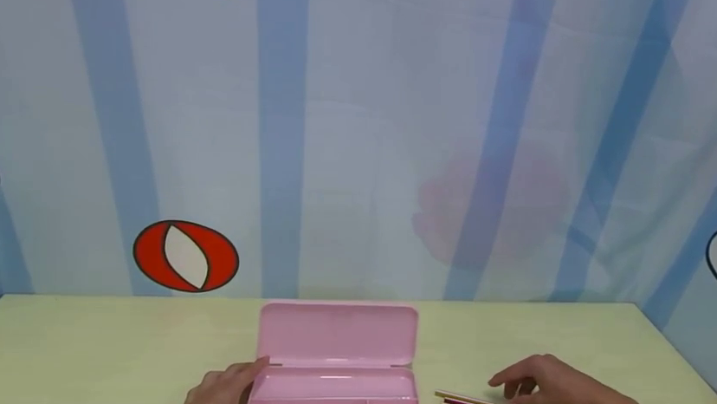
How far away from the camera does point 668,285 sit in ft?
2.211

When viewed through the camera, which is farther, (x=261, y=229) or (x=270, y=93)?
(x=261, y=229)

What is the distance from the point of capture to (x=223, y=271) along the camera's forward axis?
2.206ft

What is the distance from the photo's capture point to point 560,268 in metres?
0.720

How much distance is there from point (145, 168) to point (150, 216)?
78 mm

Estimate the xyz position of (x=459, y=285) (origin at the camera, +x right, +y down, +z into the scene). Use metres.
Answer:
(0.164, 0.149, 0.716)

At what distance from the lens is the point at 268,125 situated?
0.556 meters

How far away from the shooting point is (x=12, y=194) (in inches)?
23.72

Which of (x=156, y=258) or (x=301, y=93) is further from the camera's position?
(x=156, y=258)

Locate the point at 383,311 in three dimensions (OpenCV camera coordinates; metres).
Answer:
(0.033, 0.158, 0.585)

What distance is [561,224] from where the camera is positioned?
0.679 meters

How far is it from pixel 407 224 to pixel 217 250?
0.893ft

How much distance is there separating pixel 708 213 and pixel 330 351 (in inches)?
22.44

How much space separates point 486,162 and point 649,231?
323 mm

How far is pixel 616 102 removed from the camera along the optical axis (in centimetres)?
58.3

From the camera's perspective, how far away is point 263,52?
0.510 m

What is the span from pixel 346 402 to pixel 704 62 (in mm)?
653

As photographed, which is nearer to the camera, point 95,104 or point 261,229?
point 95,104

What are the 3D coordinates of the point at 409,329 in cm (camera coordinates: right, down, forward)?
(6.8, 18.4, 58.9)

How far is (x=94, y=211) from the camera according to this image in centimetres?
61.8

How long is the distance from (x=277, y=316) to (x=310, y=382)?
0.097m
